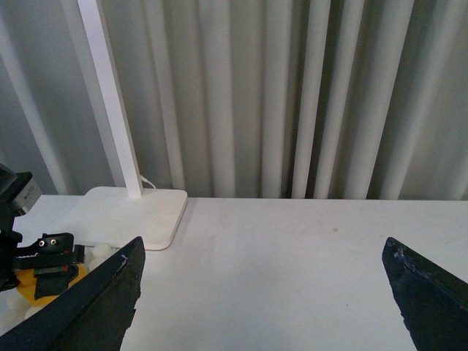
Prompt: How far should you strafe to line up with the yellow block @ x=25, y=282? [inches]
Response: left: 8.4 inches

Prompt: The yellow block @ x=25, y=282 is how far from the camera? [inches]
Response: 11.1 inches

